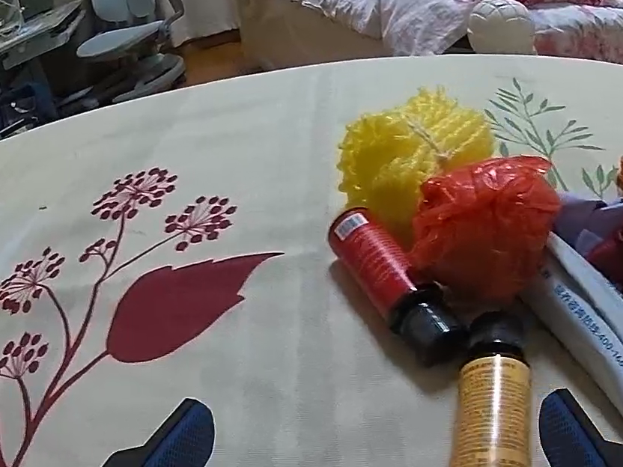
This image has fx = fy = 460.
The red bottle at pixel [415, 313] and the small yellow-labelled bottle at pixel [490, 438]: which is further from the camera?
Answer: red bottle
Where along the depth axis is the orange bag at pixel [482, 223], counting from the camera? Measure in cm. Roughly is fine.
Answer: 14
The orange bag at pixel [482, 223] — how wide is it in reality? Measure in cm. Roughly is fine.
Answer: 4
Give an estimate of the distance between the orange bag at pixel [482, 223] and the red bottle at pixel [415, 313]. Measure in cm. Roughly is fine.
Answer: 4
